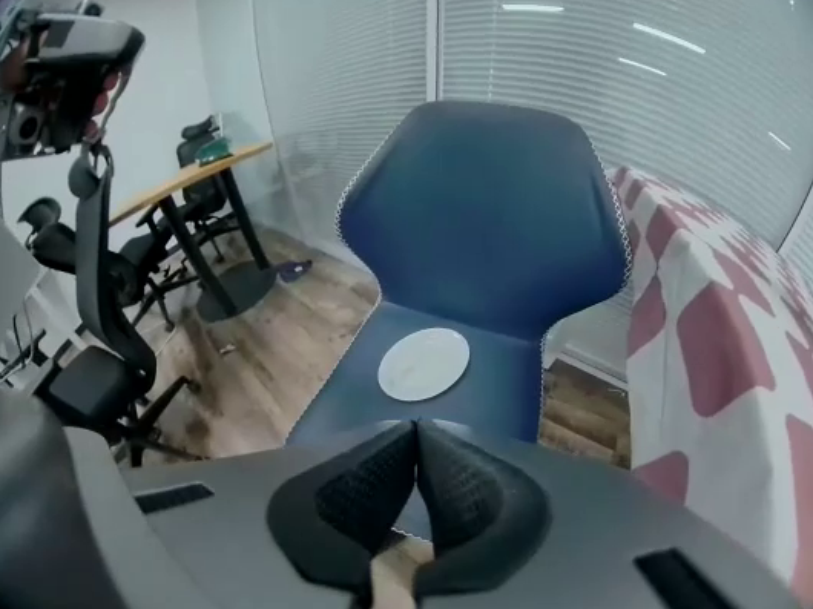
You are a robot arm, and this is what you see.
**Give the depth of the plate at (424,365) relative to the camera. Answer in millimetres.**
About 429 mm.

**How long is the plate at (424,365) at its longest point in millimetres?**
Approximately 182 mm.

